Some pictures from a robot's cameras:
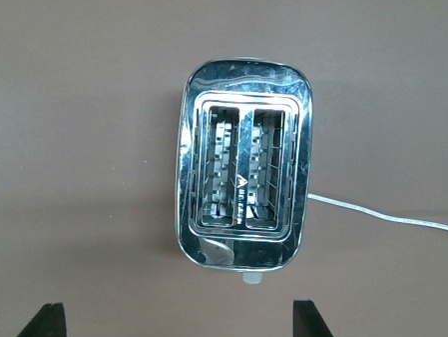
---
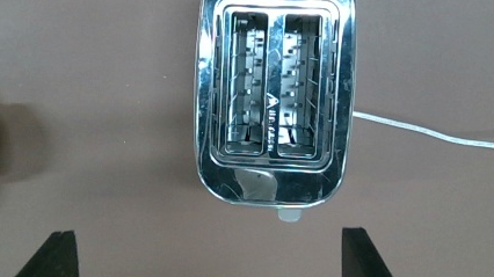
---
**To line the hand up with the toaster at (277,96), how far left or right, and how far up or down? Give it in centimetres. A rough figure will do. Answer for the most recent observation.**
Move the gripper 5 centimetres right and 1 centimetre up.

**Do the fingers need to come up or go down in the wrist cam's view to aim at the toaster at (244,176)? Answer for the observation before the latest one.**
Looks like up.

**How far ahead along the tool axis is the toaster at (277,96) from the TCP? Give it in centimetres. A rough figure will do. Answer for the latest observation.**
28 centimetres from the fingertips.

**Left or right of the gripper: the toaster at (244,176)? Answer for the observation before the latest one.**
Confirmed: right.

